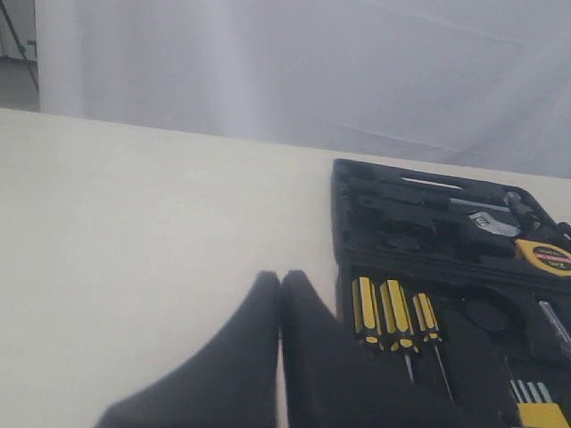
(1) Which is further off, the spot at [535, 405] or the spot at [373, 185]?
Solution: I think the spot at [373, 185].
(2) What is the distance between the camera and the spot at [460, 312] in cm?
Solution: The spot at [460, 312] sits about 38.3 cm away.
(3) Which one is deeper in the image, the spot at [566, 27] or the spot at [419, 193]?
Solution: The spot at [566, 27] is the farther one.
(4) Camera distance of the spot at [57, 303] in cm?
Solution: About 34.8 cm.
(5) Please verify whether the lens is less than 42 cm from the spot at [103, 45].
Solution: No.
